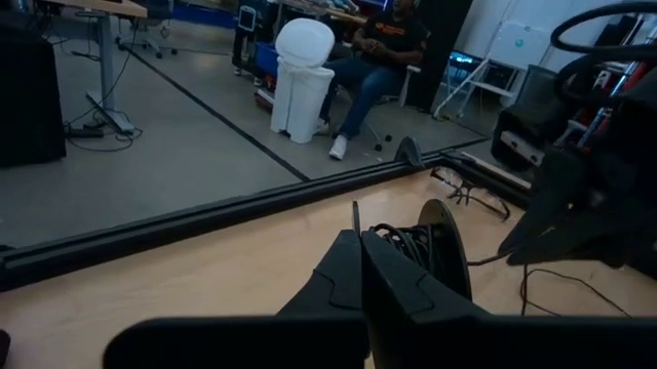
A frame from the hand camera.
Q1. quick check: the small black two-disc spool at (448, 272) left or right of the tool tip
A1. Right

